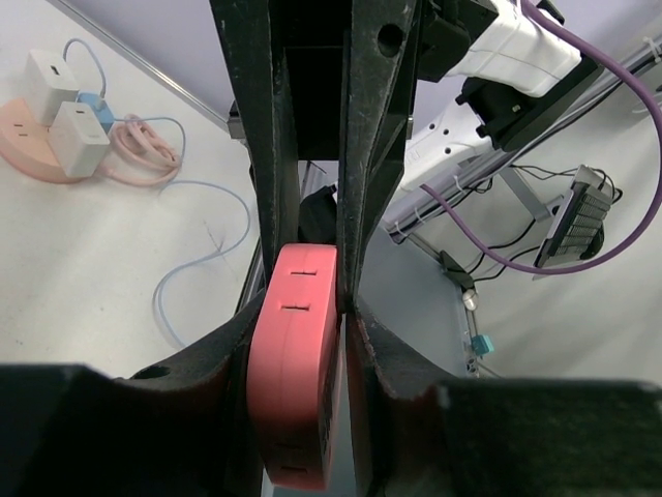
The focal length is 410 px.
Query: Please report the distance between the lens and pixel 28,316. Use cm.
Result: 36.5
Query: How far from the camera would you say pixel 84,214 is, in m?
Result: 0.452
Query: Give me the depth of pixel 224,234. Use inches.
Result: 22.8
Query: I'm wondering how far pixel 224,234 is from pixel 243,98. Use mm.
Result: 478
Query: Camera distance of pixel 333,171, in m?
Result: 0.856
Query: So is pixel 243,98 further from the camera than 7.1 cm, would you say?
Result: Yes.
